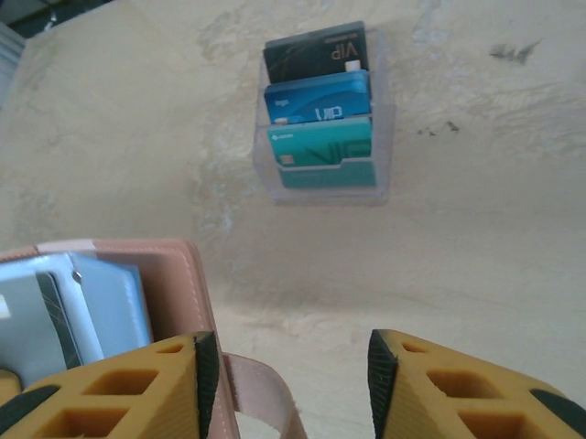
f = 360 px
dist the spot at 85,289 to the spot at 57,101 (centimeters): 55
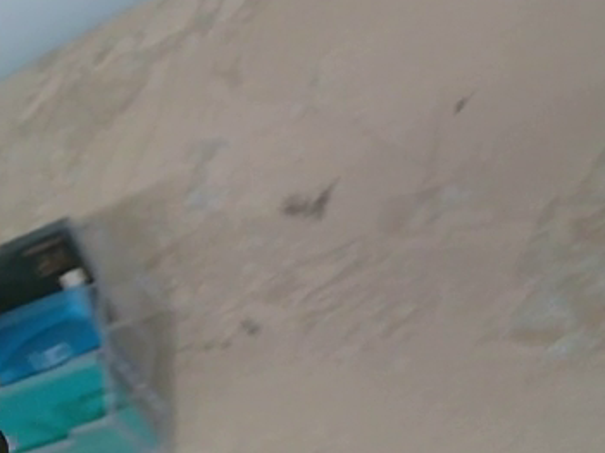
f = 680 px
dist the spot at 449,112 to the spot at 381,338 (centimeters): 13
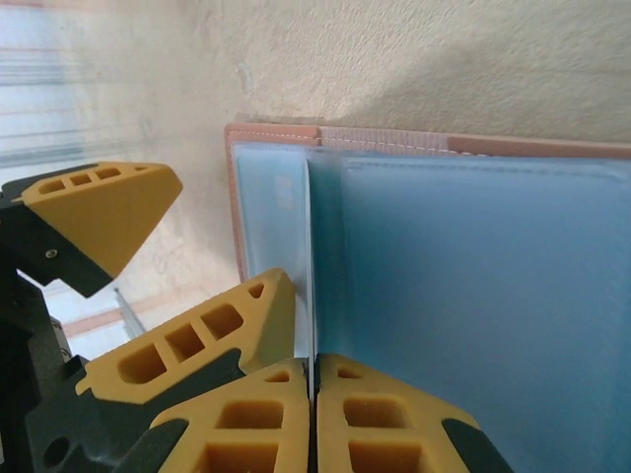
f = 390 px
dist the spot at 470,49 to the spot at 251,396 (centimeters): 8
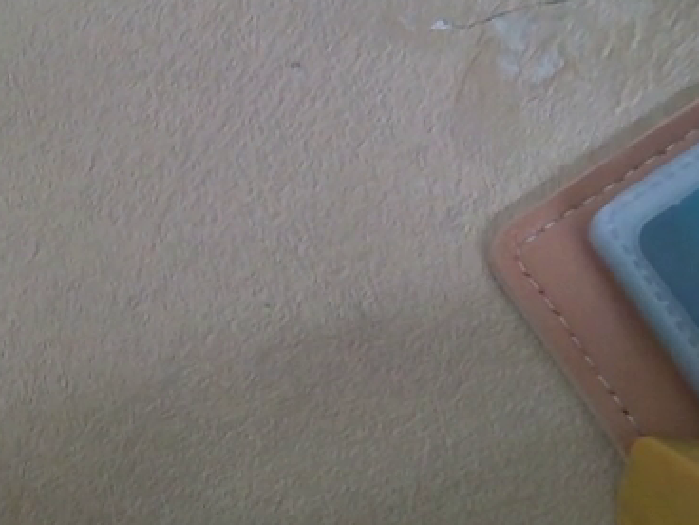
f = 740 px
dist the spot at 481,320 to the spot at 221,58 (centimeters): 5
